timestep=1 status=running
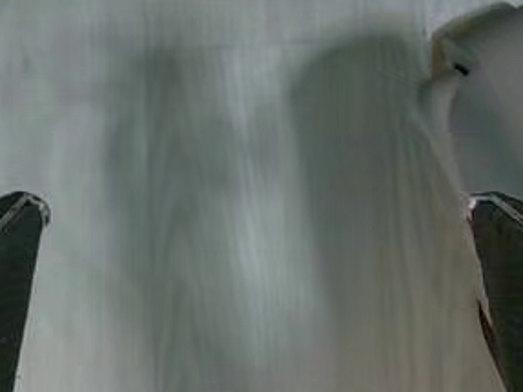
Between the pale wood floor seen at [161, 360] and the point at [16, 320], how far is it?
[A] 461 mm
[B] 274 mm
[A] 461 mm
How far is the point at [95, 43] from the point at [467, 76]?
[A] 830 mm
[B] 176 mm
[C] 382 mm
[C] 382 mm
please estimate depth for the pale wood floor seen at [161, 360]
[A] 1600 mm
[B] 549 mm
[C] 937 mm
[B] 549 mm
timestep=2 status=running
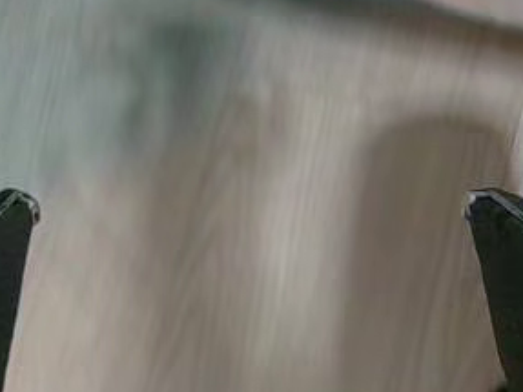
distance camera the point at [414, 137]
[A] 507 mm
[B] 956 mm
[A] 507 mm
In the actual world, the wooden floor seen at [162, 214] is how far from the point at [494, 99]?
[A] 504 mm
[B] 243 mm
[B] 243 mm
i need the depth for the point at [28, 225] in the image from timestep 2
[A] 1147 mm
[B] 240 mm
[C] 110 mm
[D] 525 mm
[C] 110 mm
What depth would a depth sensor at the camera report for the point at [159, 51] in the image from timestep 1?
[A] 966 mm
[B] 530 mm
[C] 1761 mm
[B] 530 mm
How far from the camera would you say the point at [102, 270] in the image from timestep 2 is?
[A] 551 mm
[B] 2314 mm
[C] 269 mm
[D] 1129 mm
[A] 551 mm
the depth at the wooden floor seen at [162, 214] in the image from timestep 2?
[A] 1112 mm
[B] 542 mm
[B] 542 mm
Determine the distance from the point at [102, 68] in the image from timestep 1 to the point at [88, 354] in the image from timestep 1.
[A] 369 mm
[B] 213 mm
[B] 213 mm
